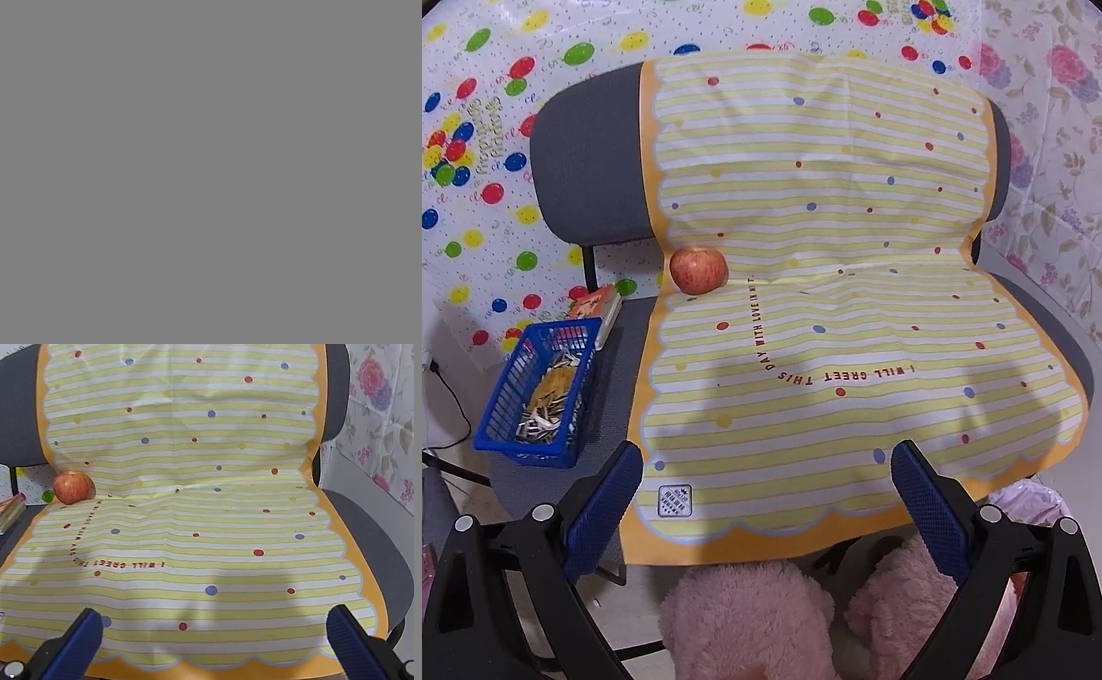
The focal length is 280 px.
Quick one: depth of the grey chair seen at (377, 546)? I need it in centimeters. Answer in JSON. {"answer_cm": 37.7}
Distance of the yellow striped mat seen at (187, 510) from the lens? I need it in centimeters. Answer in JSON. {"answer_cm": 47.7}
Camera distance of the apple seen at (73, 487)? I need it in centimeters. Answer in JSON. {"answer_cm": 51.4}
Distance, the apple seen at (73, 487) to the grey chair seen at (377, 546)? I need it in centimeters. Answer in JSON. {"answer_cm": 56.2}
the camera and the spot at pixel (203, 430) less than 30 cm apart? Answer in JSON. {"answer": false}
